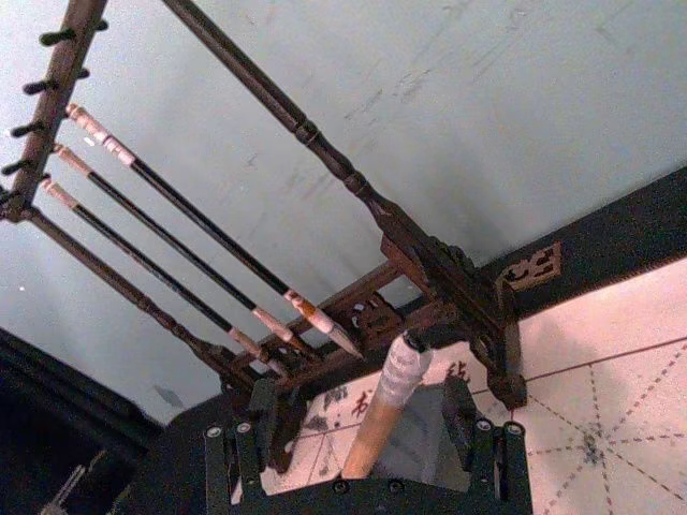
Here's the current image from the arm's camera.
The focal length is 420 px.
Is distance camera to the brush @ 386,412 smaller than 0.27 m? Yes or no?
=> Yes.
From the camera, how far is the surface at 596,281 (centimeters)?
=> Roughly 27.7 cm.
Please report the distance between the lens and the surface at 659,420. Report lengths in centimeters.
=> Roughly 19.4 cm.
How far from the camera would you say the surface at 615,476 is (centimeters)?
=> Roughly 19.2 cm.
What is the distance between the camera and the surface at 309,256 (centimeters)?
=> Roughly 46.4 cm.
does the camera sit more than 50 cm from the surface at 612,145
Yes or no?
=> No.
